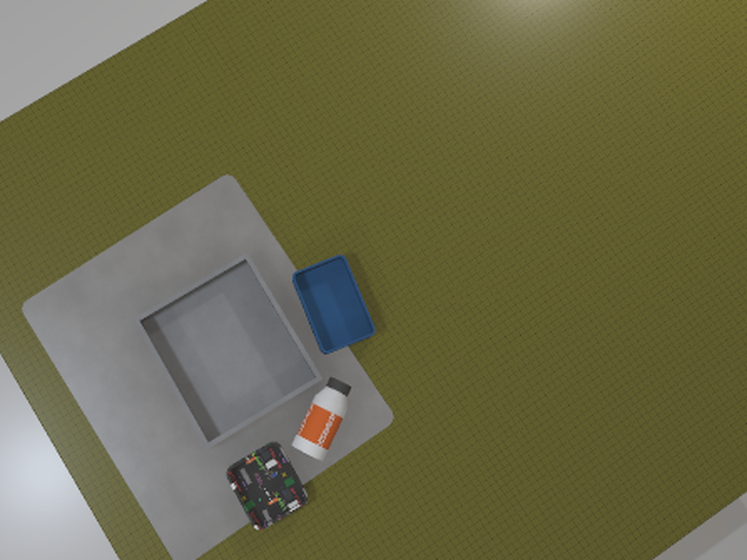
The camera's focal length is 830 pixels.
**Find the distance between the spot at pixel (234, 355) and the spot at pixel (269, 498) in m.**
0.184

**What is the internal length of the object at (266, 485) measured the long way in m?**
0.078

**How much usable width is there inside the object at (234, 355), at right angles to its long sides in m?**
0.155

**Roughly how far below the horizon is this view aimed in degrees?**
80

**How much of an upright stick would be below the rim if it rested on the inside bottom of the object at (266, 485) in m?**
0.013

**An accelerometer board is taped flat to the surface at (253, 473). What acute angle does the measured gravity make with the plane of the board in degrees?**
90

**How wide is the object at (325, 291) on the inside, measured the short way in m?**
0.068

